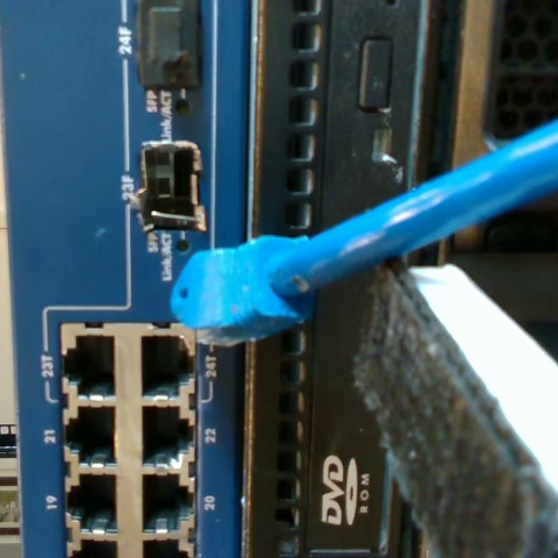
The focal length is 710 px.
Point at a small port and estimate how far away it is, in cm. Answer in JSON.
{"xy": [91, 500], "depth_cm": 14.6}
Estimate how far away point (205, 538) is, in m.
0.142
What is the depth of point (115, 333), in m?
0.134
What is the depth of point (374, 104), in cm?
11.8
